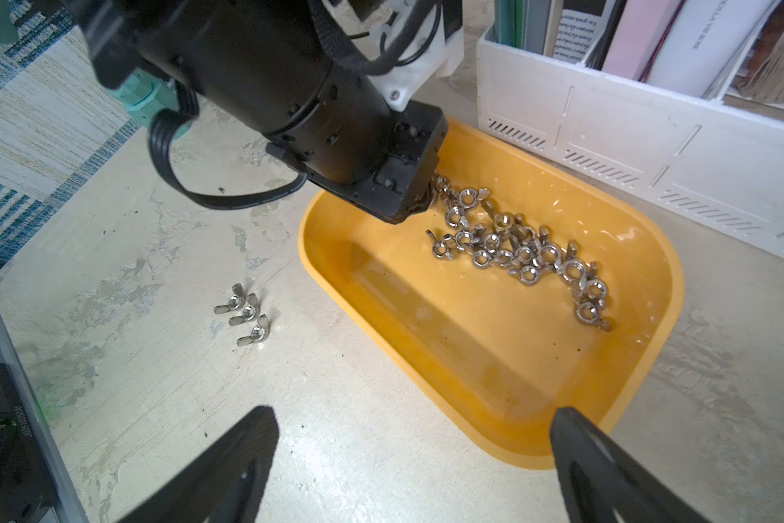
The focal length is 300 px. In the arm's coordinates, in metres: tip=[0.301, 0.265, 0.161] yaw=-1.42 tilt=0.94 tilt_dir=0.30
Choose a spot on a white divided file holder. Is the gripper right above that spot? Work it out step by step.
White divided file holder: at (736, 169)
Spot straight below the gripper: (443, 422)
Error right in the picture ≈ 0.194 m
Error up in the picture ≈ 0.136 m
Picture right, in the arm's axes = (cos(yaw), sin(yaw)) = (cos(-1.42), sin(-1.42)) = (0.150, -0.989)
Picture up, in the arm's axes = (-sin(yaw), cos(yaw)) = (0.989, 0.150)
Move = error right * picture right + error up * picture up = 0.194 * (0.150, -0.989) + 0.136 * (0.989, 0.150) = (0.164, -0.171) m
Target = tip + move = (0.301, 0.265) + (0.164, -0.171) = (0.465, 0.094) m
Length of the move = sqrt(0.164^2 + (-0.171)^2) = 0.237 m
Lined up (within 0.02 m)? 0.237 >= 0.02, so no
